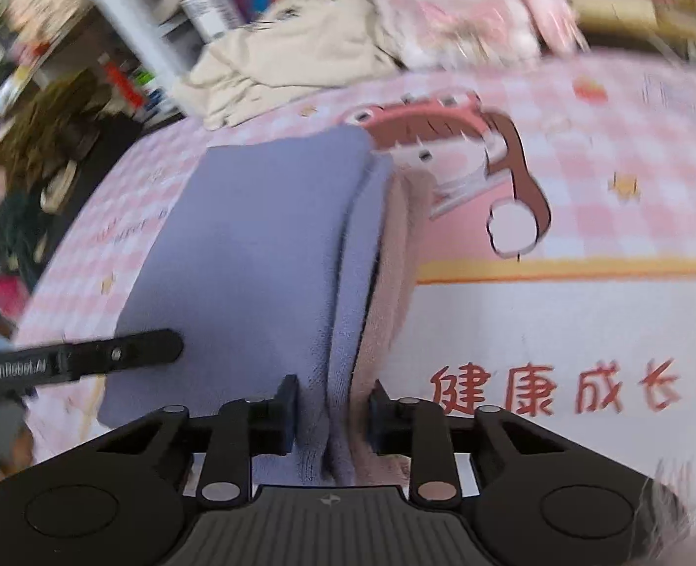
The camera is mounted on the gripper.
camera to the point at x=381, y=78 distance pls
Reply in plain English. The point at x=381, y=78 lies at roughly 38 cm from the camera.
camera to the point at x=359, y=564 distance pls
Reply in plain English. The point at x=359, y=564 lies at roughly 4 cm from the camera.
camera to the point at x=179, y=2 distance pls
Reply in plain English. The point at x=179, y=2 lies at roughly 40 cm from the camera.
